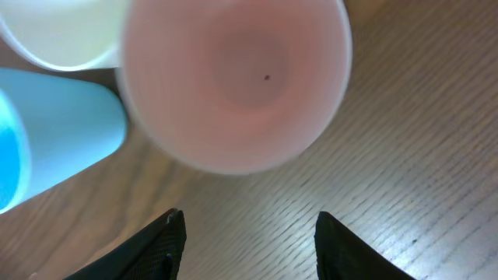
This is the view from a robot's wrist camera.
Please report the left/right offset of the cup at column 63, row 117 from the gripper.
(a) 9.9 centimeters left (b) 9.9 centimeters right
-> a
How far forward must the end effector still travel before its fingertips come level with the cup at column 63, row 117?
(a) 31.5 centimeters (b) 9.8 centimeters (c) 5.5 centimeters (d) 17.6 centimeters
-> c
